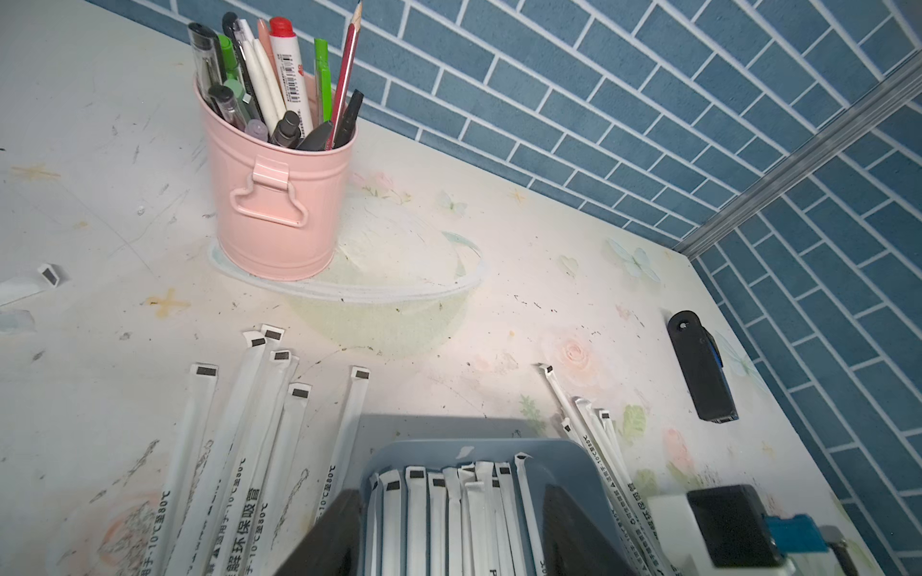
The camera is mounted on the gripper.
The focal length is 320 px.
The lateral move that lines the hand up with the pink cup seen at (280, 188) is 0.106 m to the left.
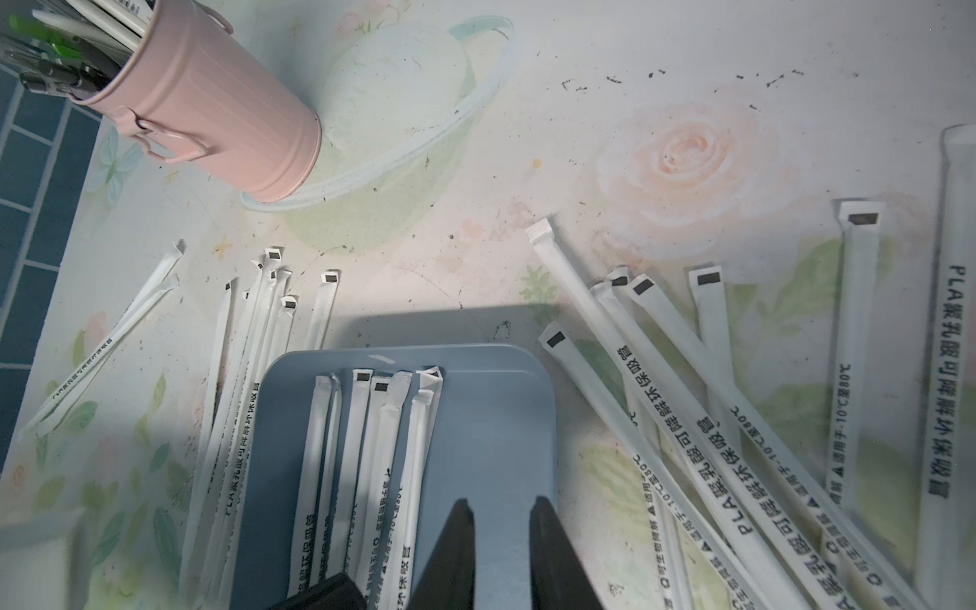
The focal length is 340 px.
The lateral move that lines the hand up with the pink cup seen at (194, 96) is 0.195 m to the left.
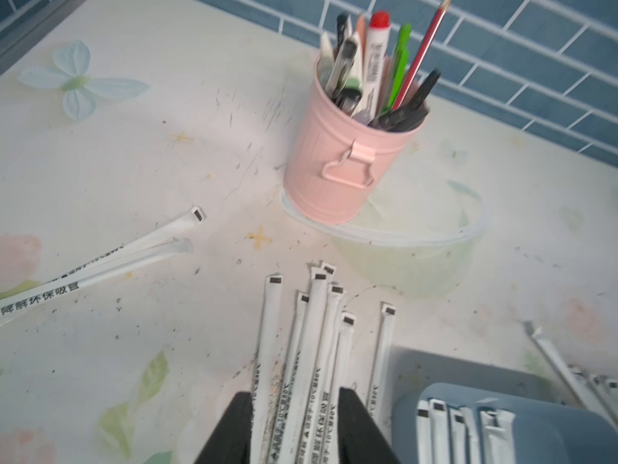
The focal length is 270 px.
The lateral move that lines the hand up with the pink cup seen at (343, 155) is 0.038 m to the right.
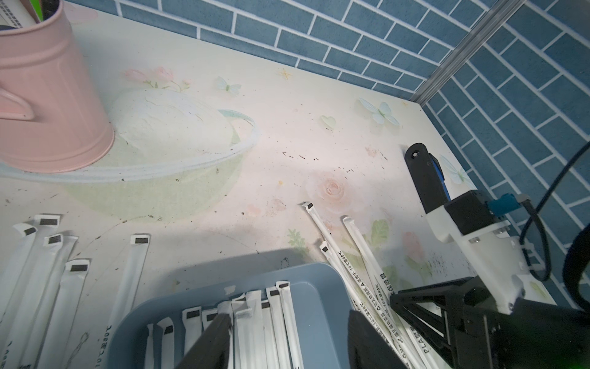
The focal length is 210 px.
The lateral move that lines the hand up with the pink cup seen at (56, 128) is 0.188 m to the left.
